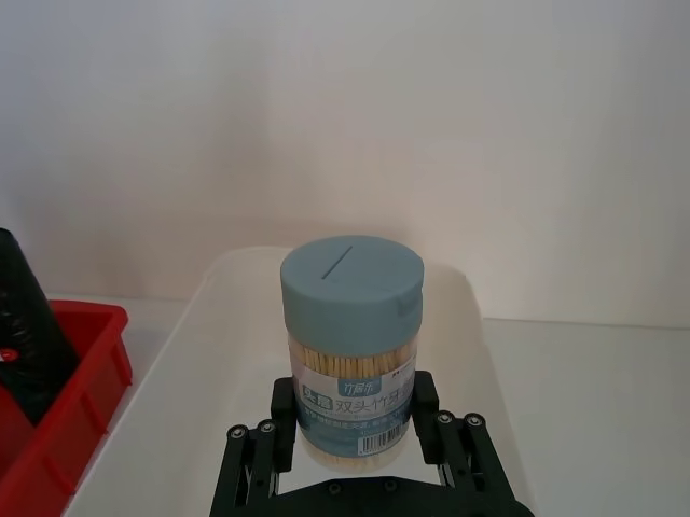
[request] What depth would a depth sensor at the camera report for point column 206, row 57, in mm?
[reply] approx. 324 millimeters
[request] How far is point column 230, row 21 from where the picture was taken, in mm?
[reply] approx. 309 millimeters
[request] Can you measure point column 155, row 393 to point column 230, row 21, in mm?
[reply] approx. 262 millimeters
[request] Point column 155, row 393 is less than 400 millimeters from camera, true? True or false?
[reply] true
[request] Distance of point column 491, row 27 from the lens, in mm?
[reply] approx. 302 millimeters
[request] Would you say point column 33, row 252 is behind point column 298, row 142, depth-wise, from the camera's view? True or false?
[reply] true
[request] Estimate depth: point column 232, row 59. I need it in mm.
[reply] approx. 324 millimeters
[request] Determine the distance from point column 33, row 252 to point column 491, row 27. I need it in mm.
[reply] approx. 476 millimeters
